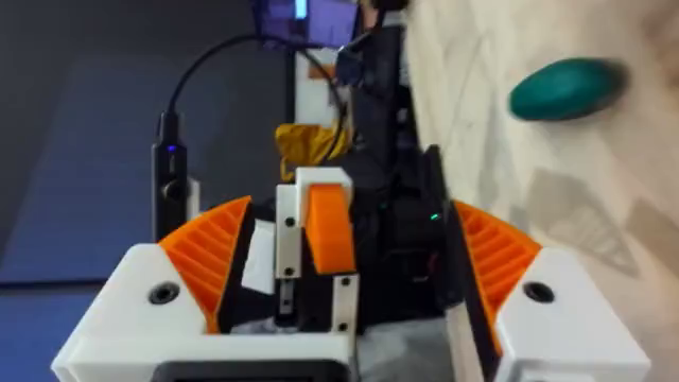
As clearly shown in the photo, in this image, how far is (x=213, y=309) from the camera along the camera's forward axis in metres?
0.118

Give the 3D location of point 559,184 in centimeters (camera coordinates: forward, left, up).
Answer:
(26.2, -14.5, 0.1)

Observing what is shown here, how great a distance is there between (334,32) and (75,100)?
136.8 centimetres

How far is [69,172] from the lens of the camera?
6.191ft

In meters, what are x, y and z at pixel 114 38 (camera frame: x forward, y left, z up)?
(2.071, 1.229, 0.785)

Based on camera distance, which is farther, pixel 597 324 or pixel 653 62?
pixel 653 62

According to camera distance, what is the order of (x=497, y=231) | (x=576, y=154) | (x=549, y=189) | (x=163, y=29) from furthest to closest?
1. (x=163, y=29)
2. (x=549, y=189)
3. (x=576, y=154)
4. (x=497, y=231)

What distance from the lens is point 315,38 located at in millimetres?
1779

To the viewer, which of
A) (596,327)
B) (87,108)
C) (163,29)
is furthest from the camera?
(163,29)

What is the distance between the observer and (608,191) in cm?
21.9

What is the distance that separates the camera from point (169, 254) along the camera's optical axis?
137 mm

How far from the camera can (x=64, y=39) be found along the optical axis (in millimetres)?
2028

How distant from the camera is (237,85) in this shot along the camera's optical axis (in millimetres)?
2200

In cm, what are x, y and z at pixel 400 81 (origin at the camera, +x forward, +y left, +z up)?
(68.7, -10.0, 18.5)

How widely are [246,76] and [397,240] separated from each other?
78.52 inches

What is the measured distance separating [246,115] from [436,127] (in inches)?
72.06

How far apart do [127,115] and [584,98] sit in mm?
2202

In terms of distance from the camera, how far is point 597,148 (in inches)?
8.94

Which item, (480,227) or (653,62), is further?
(653,62)

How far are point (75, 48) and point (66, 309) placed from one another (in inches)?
51.86

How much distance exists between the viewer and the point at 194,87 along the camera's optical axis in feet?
7.115

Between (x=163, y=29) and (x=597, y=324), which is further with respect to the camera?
(x=163, y=29)
